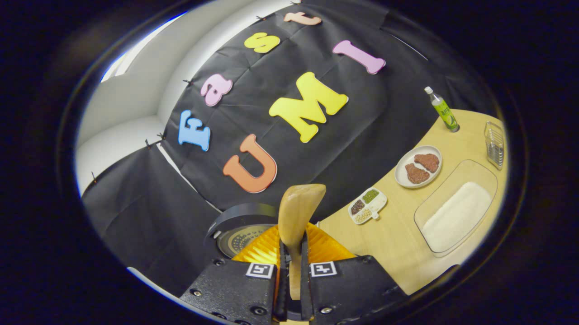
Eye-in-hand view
Input: i need the depth for point (363,197)
Output: 589 mm.
Input: What depth does the camera see point (261,245) at?
Output: 92 mm.
Input: Would you say point (248,125) lies more than 1600 mm from where the camera is?
Output: No.
Input: From this vantage point, how far off is point (285,153)?
Output: 705 mm.
Input: Let me check the distance from point (293,79) to point (285,153).
Output: 441 mm.
Input: Does the gap between the lens and point (341,147) exceed 300 mm?
Output: Yes.
Input: Report the point-to-point distance between point (341,147) and point (261,245).
Output: 650 mm.
Input: So how far away from us is point (293,79) in this picture?
Output: 607 mm.
